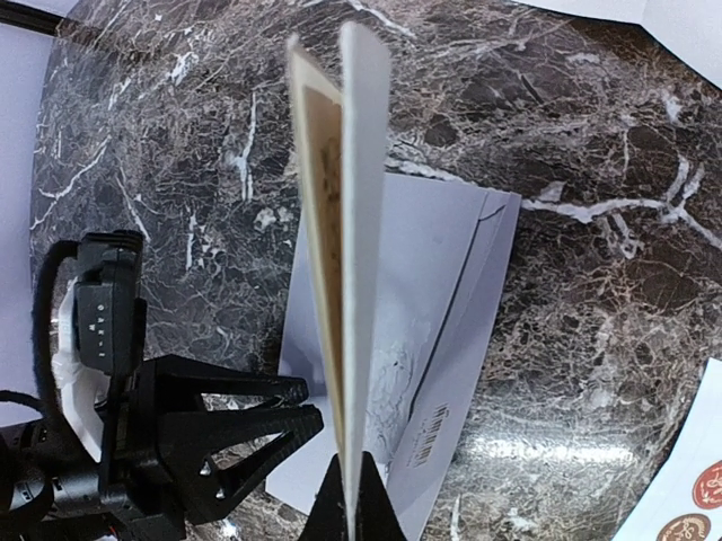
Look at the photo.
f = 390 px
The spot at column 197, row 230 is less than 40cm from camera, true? Yes.
